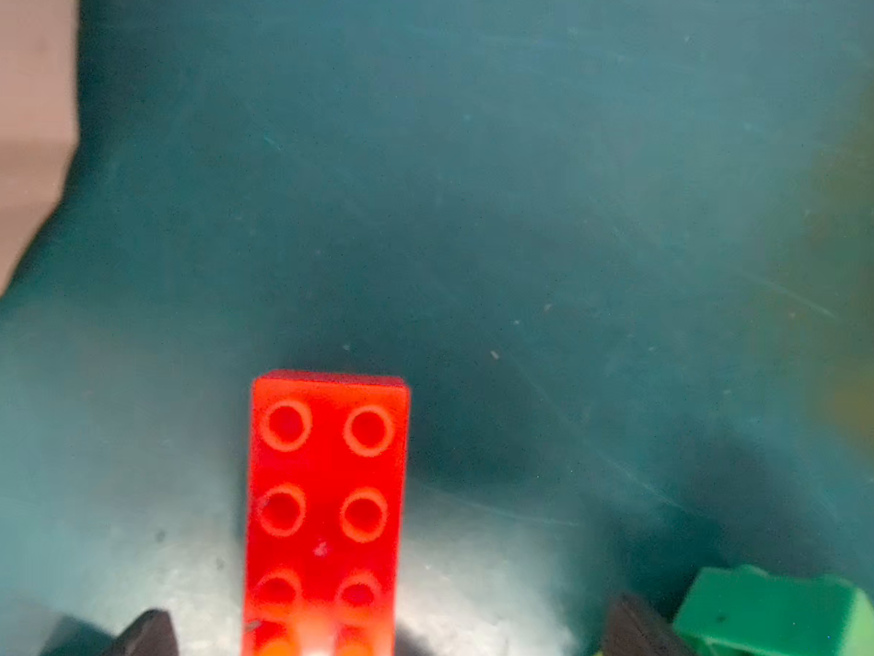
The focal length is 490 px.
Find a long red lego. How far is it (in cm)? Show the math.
Position in the image: (324, 530)
Opposite edges: (246, 537), (399, 544)
Size in pixels = √((399 − 246)² + (544 − 537)²) = 153 px
True size ≈ 3.1 cm
Distance = focal length × true size ÷ size in pixels = 490 × 3.1 ÷ 153 = 9.9 cm
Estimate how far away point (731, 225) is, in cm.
12.0
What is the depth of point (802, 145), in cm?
12.0
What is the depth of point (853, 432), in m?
0.124
